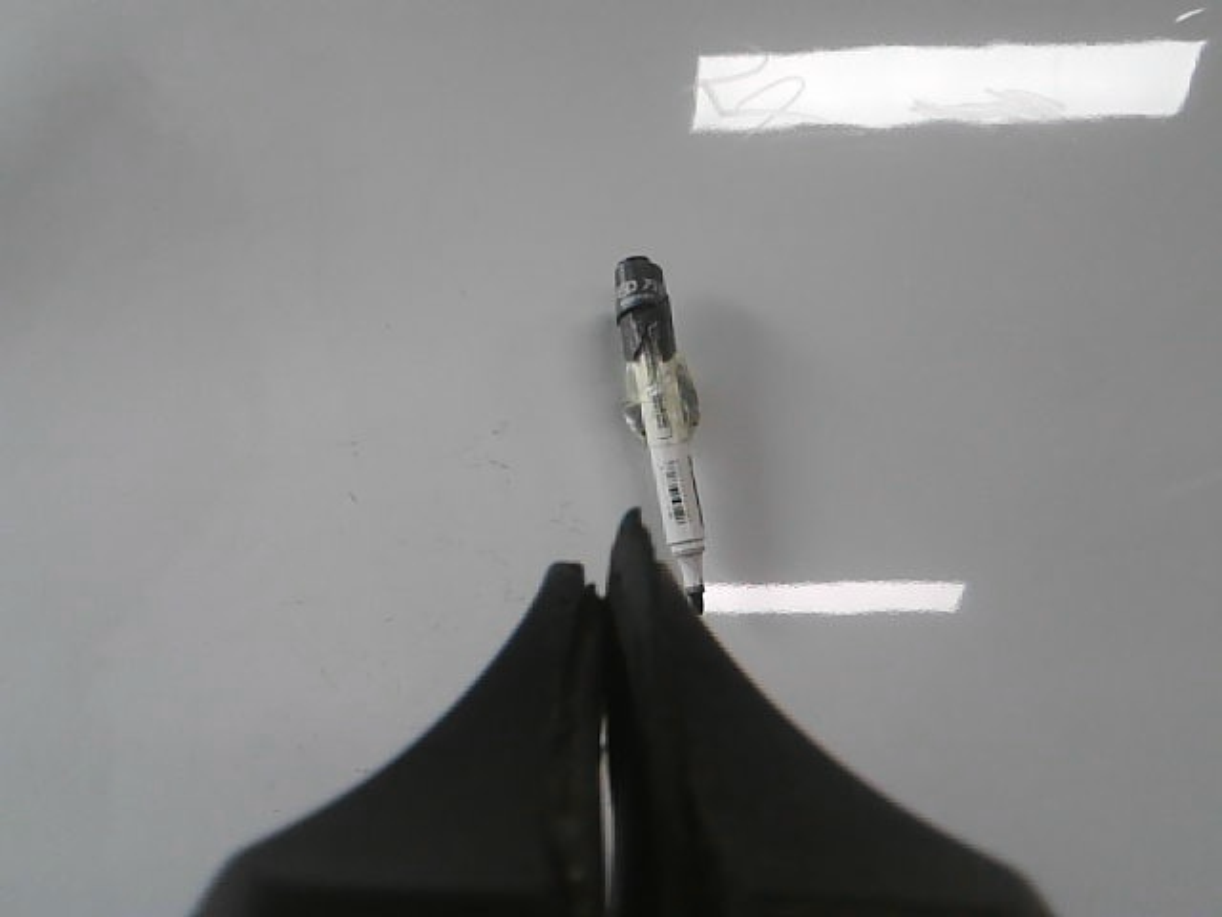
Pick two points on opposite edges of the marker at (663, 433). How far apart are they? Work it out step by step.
True size: about 11.1 cm
Edges: (649, 261), (673, 554)
Size in pixels = sqrt((673 - 649)^2 + (554 - 261)^2) = 294 px
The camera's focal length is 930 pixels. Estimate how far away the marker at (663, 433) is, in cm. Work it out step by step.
Depth = focal length * true size / size in pixels = 930 * 11.1 / 294 = 35.1 cm
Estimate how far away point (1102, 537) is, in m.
0.366
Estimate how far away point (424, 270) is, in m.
0.387
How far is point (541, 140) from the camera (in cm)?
40.2
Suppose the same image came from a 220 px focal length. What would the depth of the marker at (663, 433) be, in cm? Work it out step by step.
Depth = focal length * true size / size in pixels = 220 * 11.1 / 294 = 8.3 cm
